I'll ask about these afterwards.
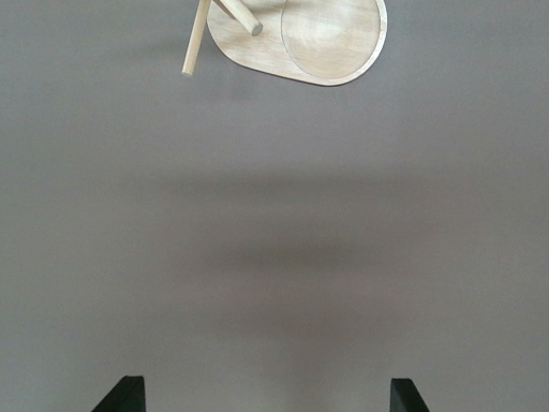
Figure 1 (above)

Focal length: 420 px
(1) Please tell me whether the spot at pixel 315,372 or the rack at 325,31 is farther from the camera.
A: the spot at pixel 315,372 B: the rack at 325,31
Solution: A
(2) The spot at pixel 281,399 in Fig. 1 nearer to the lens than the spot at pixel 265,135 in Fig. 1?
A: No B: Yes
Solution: A
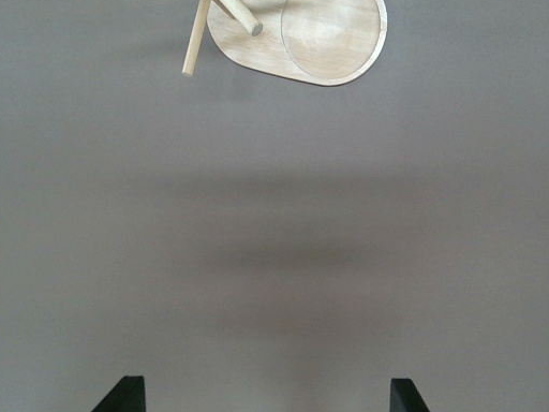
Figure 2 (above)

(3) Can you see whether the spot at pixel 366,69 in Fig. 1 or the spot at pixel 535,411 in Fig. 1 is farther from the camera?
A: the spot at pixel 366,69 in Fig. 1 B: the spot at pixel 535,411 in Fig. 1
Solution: B
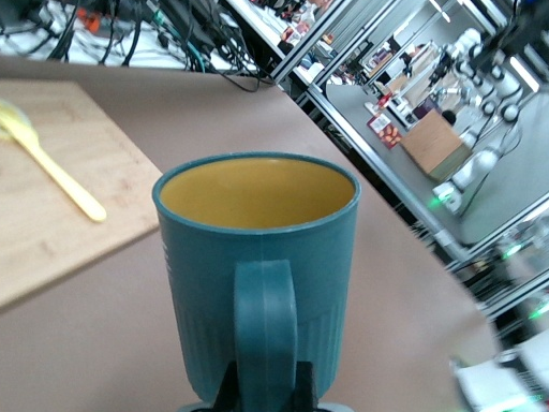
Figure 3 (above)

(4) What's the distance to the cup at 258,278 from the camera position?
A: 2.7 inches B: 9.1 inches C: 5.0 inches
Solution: C
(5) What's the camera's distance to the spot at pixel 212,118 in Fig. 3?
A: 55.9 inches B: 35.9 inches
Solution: B
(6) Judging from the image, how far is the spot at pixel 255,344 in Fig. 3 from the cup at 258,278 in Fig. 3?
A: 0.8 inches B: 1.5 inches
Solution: A
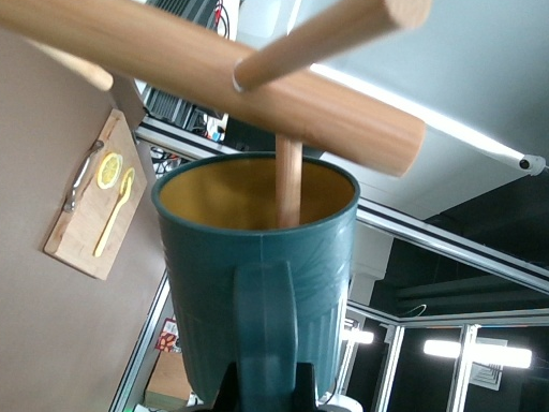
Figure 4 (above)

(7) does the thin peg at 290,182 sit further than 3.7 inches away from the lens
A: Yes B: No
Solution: A
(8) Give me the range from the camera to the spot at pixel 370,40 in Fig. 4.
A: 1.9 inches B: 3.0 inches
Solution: B
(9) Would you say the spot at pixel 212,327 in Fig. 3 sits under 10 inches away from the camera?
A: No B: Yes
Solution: B
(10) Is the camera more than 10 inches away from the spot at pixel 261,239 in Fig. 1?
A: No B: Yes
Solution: B
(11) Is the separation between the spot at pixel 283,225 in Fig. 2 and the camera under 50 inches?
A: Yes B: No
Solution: A
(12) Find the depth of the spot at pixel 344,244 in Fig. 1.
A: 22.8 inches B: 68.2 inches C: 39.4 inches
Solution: A
